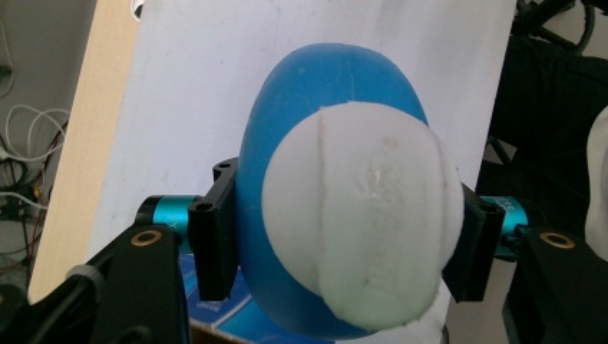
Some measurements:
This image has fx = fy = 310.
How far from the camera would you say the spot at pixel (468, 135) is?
From where the picture was taken, the spot at pixel (468, 135) is about 0.398 m away.
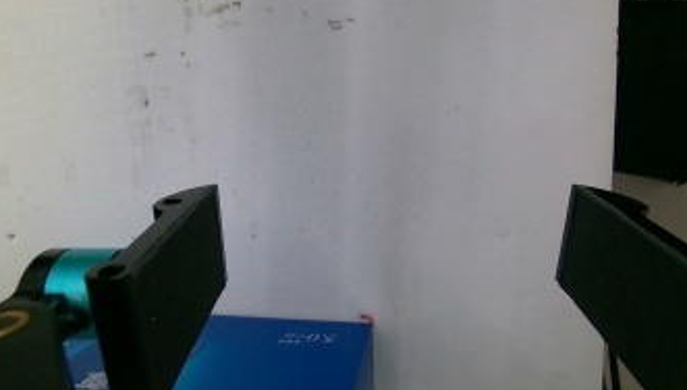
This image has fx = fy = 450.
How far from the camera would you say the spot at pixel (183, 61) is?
From where the picture was taken, the spot at pixel (183, 61) is about 0.297 m away.
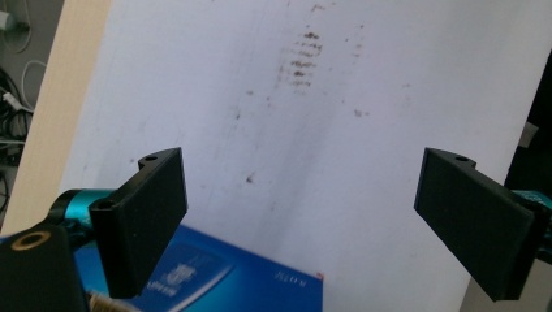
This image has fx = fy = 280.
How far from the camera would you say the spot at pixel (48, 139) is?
From where the picture was taken, the spot at pixel (48, 139) is about 0.394 m away.
